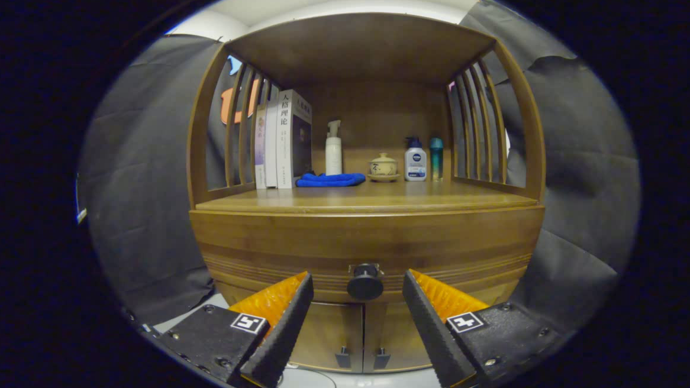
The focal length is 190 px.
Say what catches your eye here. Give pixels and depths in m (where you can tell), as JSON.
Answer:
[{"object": "countertop", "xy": [367, 199]}, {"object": "round dark knob", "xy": [366, 282], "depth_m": 0.149}, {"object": "folded blue cloth", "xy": [330, 180], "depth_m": 0.410}, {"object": "lotion bottle", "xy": [415, 159], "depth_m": 0.478}, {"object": "white pump bottle", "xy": [334, 149], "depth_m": 0.489}, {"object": "small lidded cup", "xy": [383, 165], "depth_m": 0.450}]

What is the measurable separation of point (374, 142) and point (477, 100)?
0.322 meters

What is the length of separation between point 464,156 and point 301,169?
0.427 metres

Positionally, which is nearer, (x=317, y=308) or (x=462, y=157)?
(x=317, y=308)

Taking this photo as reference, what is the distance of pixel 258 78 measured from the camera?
37.8 centimetres

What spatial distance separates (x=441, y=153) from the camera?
47.9cm

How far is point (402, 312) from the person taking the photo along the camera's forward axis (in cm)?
20.5

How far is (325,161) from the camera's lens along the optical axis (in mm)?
506

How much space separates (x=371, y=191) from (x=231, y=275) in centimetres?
28.1

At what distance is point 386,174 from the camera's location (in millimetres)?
457

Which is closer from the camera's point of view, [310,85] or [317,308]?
[317,308]

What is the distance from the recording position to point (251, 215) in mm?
208

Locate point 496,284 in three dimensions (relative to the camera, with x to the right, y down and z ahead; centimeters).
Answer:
(22.5, 15.8, 18.4)

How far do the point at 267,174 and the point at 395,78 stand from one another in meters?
0.478

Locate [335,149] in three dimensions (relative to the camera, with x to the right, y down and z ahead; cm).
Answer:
(-2.7, -13.5, 49.0)

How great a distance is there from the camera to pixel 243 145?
14.29 inches

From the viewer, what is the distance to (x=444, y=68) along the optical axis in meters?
0.344

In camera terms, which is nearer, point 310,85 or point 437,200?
point 437,200
